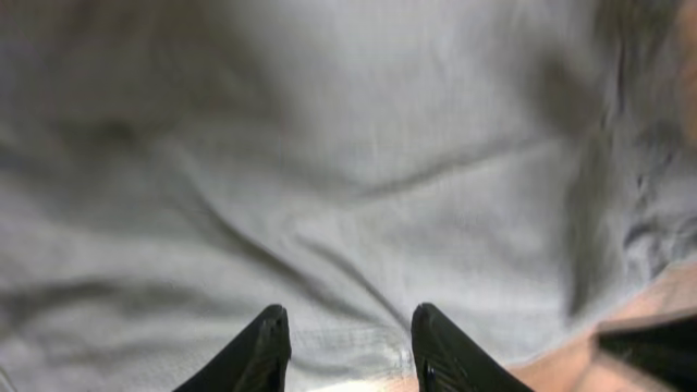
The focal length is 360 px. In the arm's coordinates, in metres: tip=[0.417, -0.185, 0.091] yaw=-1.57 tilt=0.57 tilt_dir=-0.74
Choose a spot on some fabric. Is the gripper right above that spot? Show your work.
Fabric: pixel (352, 159)
Spot straight below the gripper: (274, 251)
Gap right in the picture ≈ 0.043 m
Gap up in the picture ≈ 0.050 m
Picture right, in the arm's axes = (cos(yaw), sin(yaw)) = (cos(-1.57), sin(-1.57)) = (0.001, -1.000)
Picture up, in the arm's axes = (-sin(yaw), cos(yaw)) = (1.000, 0.001)
Move = gap right × picture right + gap up × picture up = 0.043 × (0.001, -1.000) + 0.050 × (1.000, 0.001) = (0.050, -0.043) m
Target = tip + move = (0.417, -0.185) + (0.050, -0.043) = (0.467, -0.228) m
Distance to move = √(0.050² + (-0.043)²) = 0.066 m
Lined up (within 0.02 m)? 0.066 ≥ 0.02, so no
